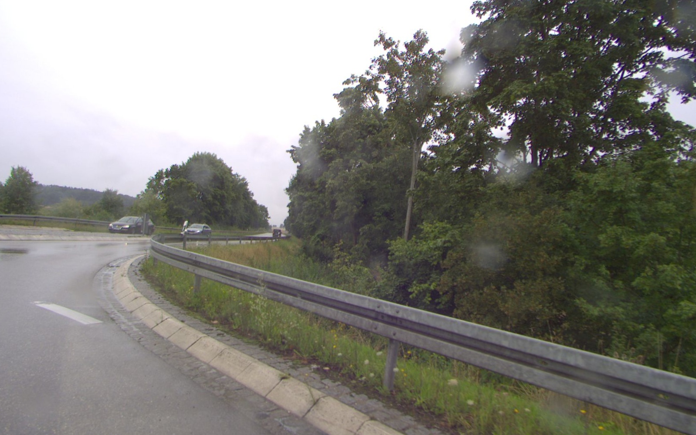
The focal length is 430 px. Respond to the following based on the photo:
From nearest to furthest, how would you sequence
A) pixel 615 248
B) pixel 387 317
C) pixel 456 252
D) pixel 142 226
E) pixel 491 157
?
pixel 615 248
pixel 456 252
pixel 387 317
pixel 491 157
pixel 142 226

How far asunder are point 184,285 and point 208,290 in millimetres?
1202

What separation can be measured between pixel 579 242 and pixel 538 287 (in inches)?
45.2

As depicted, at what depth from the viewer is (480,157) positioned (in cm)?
1422

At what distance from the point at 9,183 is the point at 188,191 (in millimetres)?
43150

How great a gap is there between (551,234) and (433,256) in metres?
3.31

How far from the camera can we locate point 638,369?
5550 millimetres

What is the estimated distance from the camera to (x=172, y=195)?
7482 cm

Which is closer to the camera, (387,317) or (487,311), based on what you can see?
(487,311)

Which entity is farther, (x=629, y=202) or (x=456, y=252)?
(x=456, y=252)

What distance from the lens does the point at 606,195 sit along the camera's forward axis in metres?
7.53

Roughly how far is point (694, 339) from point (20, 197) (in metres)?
42.5

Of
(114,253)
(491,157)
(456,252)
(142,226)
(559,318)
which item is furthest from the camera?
(142,226)

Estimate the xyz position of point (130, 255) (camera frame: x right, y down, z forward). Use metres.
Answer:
(-7.66, 1.28, 14.70)

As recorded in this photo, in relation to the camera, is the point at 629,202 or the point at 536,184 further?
the point at 536,184

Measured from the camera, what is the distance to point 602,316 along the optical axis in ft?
22.4

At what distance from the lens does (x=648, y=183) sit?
25.7 ft

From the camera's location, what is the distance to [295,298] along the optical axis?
4816 millimetres

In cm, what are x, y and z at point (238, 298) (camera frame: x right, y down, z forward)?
(-178, 126, 686)

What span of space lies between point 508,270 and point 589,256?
1.38 m

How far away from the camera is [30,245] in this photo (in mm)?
14500

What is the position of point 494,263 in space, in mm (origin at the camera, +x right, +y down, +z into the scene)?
(3041, 922, 9104)

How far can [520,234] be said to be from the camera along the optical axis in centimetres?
899
